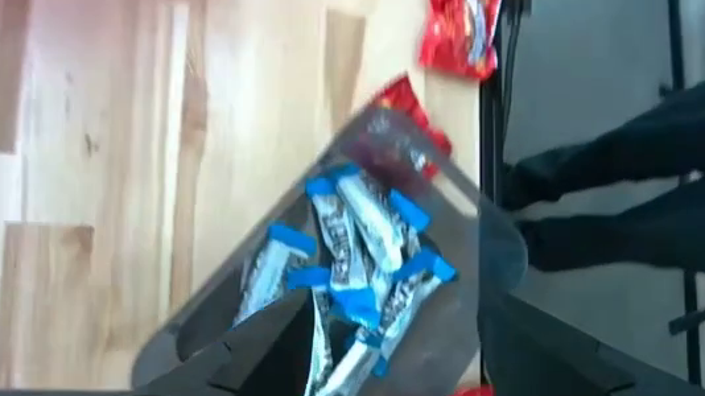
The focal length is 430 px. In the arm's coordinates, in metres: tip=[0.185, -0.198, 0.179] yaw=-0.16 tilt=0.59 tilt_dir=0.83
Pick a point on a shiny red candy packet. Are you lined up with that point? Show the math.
Shiny red candy packet: at (457, 50)
Spot straight below the gripper: (279, 299)
Offset right in the image ≈ 0.132 m
Offset up in the image ≈ 0.194 m
Image right, in the arm's axes = (cos(yaw), sin(yaw)) = (cos(-0.16), sin(-0.16)) = (0.987, -0.159)
Image up, in the arm's axes = (-sin(yaw), cos(yaw)) = (0.159, 0.987)
Move = offset right · image right + offset up · image up = 0.132 · (0.987, -0.159) + 0.194 · (0.159, 0.987) = (0.161, 0.170) m
Target = tip + move = (0.185, -0.198) + (0.161, 0.170) = (0.346, -0.028) m
Distance to move = √(0.161² + 0.170²) = 0.234 m
Lined up (within 0.02 m)? 0.234 ≥ 0.02, so no
